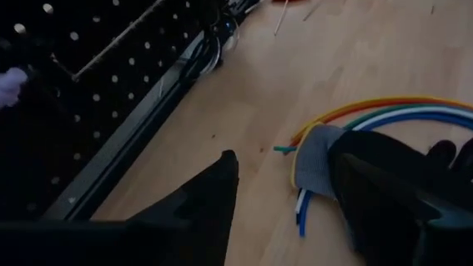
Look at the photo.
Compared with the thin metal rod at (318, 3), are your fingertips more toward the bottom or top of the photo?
bottom
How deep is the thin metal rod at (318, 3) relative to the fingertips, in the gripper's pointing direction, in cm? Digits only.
42.0
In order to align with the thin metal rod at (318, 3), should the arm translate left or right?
right
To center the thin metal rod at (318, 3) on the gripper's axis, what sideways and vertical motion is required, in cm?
right by 8.9, then up by 8.4
